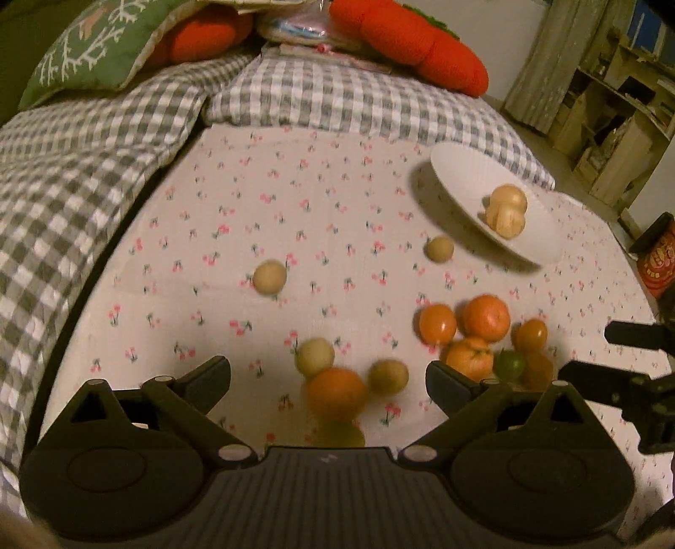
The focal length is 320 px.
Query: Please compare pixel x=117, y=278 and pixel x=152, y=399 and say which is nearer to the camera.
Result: pixel x=152, y=399
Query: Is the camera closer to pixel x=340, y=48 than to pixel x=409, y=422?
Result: no
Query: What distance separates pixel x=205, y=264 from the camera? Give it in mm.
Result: 265 mm
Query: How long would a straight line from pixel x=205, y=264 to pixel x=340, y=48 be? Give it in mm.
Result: 566 mm
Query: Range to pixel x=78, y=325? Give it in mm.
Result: 208 mm
